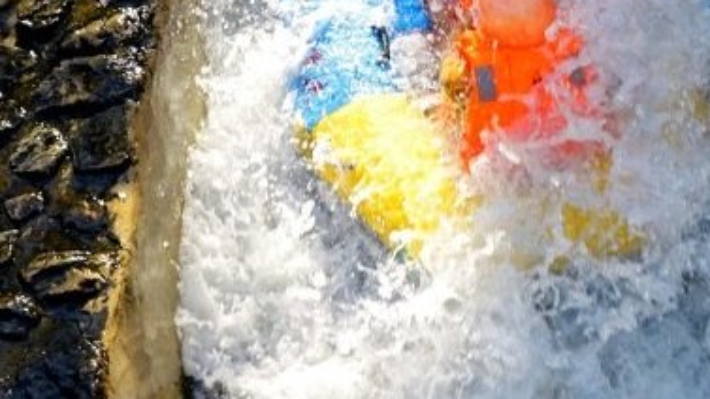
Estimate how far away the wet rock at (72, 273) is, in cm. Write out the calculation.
Edge pixels: (21, 276), (112, 269)
True size ≈ 29.5 cm
Size in pixels = √((112 - 21)² + (276 - 269)²) = 91 px
Focal length ≈ 1180 px
Distance = focal length · true size / size in pixels = 1180 · 29.5 / 91 = 382.5 cm
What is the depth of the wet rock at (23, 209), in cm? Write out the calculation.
Edge pixels: (4, 213), (43, 198)
True size ≈ 14.3 cm
Size in pixels = √((43 - 4)² + (213 - 198)²) = 42 px
Distance = focal length · true size / size in pixels = 1180 · 14.3 / 42 = 401.8 cm
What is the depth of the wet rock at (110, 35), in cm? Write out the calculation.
Edge pixels: (60, 46), (149, 22)
True size ≈ 34.4 cm
Size in pixels = √((149 - 60)² + (46 - 22)²) = 92 px
Distance = focal length · true size / size in pixels = 1180 · 34.4 / 92 = 441.2 cm
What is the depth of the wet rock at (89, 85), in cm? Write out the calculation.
Edge pixels: (35, 92), (144, 74)
True size ≈ 40.3 cm
Size in pixels = √((144 - 35)² + (92 - 74)²) = 110 px
Distance = focal length · true size / size in pixels = 1180 · 40.3 / 110 = 432.3 cm
